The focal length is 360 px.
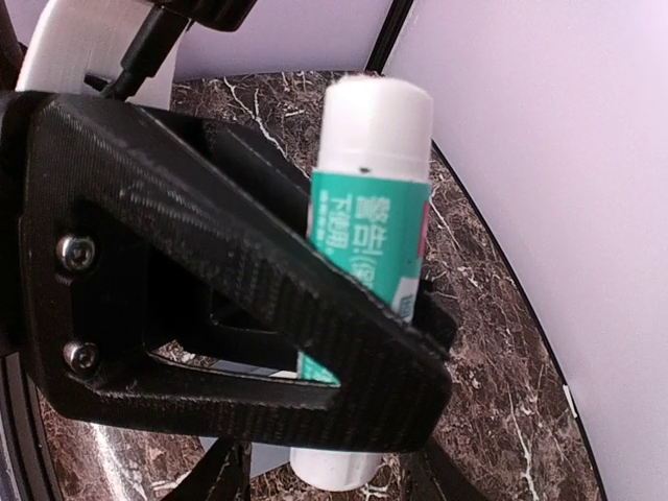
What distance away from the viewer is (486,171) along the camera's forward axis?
1.939 ft

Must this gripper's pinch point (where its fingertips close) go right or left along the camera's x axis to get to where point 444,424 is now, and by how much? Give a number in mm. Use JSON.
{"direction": "right", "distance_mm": 153}

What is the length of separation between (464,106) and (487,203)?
185 millimetres

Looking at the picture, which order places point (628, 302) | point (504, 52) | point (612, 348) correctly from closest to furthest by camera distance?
point (628, 302), point (612, 348), point (504, 52)

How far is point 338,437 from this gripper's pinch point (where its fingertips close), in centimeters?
5.0

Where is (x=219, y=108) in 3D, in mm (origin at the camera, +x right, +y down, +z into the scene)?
(-180, -247, 566)

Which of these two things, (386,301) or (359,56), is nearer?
(386,301)

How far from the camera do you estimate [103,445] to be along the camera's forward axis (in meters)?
0.295

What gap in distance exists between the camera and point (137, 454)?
30.2 centimetres

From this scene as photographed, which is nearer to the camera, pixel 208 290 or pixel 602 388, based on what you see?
pixel 208 290

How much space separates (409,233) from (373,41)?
83.5 cm

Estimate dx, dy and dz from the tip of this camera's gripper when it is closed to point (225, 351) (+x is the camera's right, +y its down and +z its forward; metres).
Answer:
(-0.028, -0.023, 0.003)

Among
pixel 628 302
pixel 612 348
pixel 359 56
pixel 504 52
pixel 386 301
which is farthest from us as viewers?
pixel 359 56

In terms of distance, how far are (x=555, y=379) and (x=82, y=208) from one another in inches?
25.14

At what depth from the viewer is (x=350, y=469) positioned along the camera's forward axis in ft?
0.202

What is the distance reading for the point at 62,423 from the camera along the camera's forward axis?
0.950 ft

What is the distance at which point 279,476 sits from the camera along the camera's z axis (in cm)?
33.2

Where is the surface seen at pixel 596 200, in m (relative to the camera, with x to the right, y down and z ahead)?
(0.396, -0.073, 0.413)

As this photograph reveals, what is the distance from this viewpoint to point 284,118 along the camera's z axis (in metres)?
0.589

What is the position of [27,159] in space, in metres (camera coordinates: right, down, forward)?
(-0.048, -0.015, 0.043)

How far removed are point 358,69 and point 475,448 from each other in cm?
81.1

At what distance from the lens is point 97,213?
0.051 metres

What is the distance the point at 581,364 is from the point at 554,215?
0.253 meters

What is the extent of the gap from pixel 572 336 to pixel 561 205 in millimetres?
216

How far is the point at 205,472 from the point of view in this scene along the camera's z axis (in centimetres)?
6.4

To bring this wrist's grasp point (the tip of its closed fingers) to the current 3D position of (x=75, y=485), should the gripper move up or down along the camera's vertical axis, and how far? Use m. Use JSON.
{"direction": "down", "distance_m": 0.199}

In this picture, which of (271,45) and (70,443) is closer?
(70,443)
